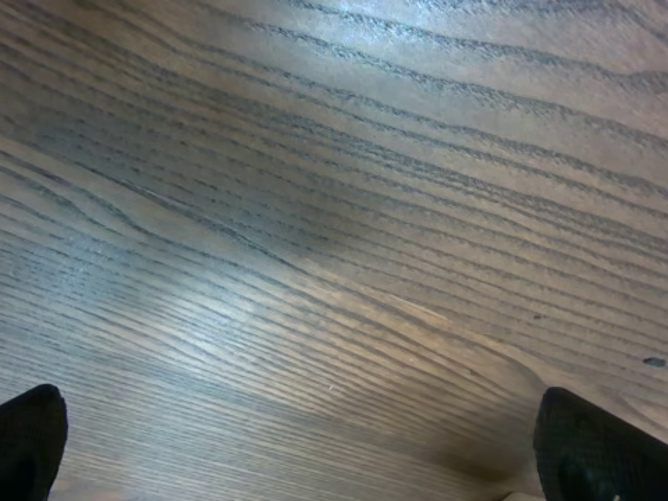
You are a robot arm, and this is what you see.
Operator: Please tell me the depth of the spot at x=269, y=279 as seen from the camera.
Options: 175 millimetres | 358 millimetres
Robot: 175 millimetres
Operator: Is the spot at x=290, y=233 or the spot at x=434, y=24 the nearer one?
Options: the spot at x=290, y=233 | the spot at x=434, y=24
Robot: the spot at x=434, y=24
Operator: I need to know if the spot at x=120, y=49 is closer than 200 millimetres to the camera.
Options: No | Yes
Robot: Yes
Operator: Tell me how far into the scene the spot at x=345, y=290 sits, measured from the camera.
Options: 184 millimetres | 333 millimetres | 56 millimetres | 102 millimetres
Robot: 184 millimetres
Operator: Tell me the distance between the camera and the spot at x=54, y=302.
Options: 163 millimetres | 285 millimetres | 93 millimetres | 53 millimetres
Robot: 163 millimetres
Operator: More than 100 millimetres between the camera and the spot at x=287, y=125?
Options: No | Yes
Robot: Yes
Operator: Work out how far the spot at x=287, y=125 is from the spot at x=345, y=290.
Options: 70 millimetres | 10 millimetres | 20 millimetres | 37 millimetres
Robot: 70 millimetres
